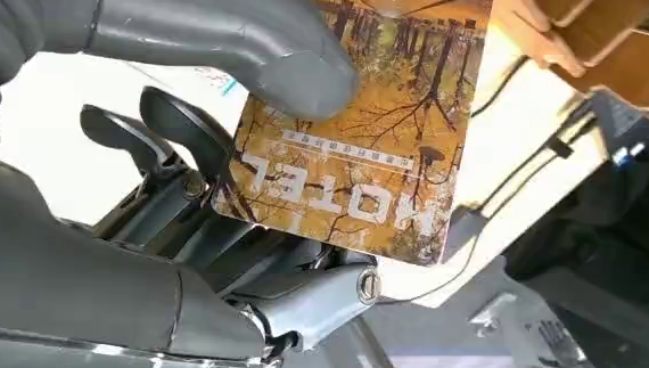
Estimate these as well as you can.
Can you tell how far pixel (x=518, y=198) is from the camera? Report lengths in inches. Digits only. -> 20.5
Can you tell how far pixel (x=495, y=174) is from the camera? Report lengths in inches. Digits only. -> 18.5
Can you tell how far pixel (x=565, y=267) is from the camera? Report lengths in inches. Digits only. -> 25.6
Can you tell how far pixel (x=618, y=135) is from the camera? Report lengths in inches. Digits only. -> 19.8
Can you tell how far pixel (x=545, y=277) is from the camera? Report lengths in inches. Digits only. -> 26.6
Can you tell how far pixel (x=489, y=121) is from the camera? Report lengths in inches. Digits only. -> 16.0
